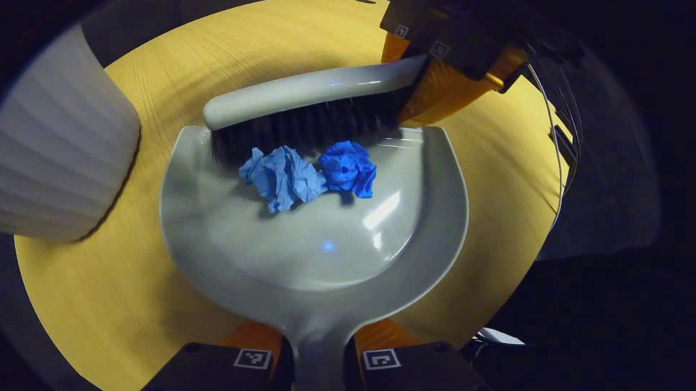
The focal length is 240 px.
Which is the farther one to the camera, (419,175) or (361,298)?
(419,175)

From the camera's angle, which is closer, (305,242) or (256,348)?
(256,348)

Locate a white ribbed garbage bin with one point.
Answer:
[58, 142]

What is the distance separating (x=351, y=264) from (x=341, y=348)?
6.9 centimetres

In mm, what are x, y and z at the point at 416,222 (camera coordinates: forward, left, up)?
(165, -51, -22)

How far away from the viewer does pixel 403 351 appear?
6.8 cm

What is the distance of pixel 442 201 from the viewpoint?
159mm

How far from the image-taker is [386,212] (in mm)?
163

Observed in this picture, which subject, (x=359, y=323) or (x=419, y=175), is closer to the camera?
(x=359, y=323)

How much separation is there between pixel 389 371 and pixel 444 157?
0.16 metres

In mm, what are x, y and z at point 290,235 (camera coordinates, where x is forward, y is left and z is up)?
(144, 37, -29)

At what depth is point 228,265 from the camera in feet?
0.41

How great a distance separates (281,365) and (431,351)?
0.06 meters

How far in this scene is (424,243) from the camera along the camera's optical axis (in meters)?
0.15

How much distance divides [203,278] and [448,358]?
129 mm

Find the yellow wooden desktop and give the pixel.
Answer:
(94, 295)

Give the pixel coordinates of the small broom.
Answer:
(310,104)

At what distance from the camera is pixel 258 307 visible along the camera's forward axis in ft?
0.34

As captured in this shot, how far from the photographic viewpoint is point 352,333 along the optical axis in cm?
9.0

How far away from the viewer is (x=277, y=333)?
85 millimetres

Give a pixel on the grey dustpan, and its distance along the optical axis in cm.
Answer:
[317, 244], 14.7 cm
